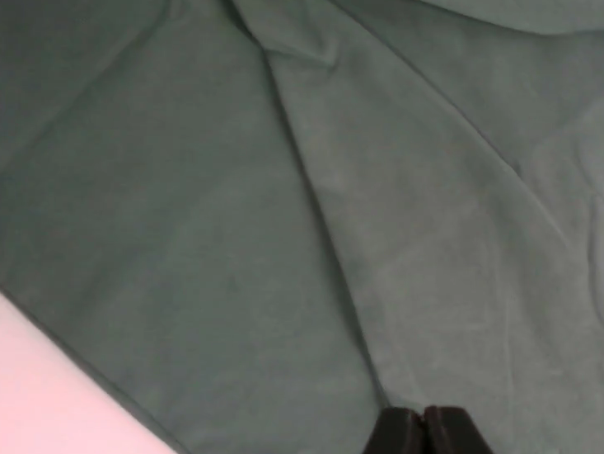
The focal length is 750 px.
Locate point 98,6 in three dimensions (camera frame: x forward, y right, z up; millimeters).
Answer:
(326, -82, 90)

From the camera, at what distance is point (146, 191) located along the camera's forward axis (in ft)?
0.976

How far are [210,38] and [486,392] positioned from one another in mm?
178

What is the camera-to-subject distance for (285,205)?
288mm

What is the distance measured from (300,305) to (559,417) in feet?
0.330

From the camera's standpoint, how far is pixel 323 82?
0.301 meters

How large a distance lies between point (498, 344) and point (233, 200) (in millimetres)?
114

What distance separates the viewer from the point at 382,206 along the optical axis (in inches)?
10.74

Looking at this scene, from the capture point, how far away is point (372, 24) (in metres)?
0.296

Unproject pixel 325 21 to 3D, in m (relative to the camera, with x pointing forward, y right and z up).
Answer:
(0.304, 0.010, 0.082)

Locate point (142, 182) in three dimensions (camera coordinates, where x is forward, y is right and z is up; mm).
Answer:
(299, -60, 17)

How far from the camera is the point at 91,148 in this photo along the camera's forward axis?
0.306 metres

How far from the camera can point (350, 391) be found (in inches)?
10.48

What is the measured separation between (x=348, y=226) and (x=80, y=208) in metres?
0.103

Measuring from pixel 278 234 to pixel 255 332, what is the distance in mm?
37

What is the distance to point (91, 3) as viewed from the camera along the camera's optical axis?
32.7cm

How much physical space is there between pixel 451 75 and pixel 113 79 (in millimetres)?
134

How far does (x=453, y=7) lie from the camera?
28.7cm
